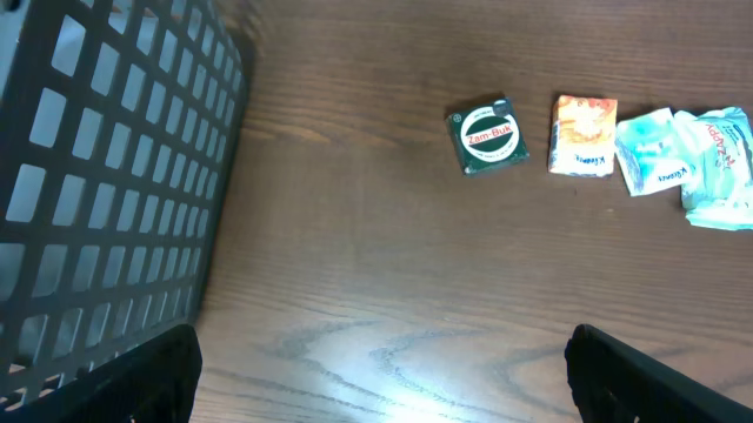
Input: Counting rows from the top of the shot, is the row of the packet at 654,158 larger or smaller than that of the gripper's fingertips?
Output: smaller
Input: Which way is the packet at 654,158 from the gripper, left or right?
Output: right
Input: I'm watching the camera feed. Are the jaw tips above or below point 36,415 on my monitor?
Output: above
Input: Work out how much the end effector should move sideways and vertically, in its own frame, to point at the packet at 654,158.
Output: right: 25.5 cm, down: 3.7 cm
